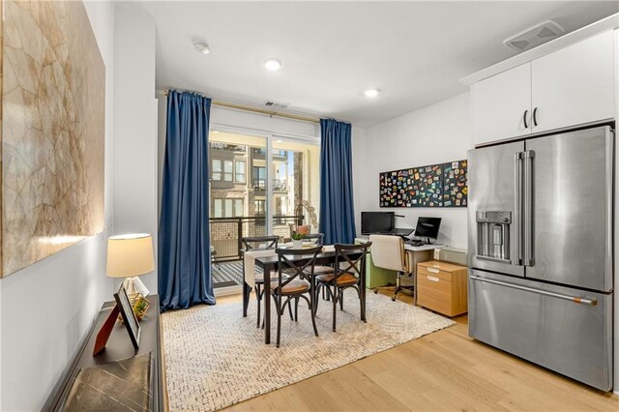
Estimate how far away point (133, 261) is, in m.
1.772
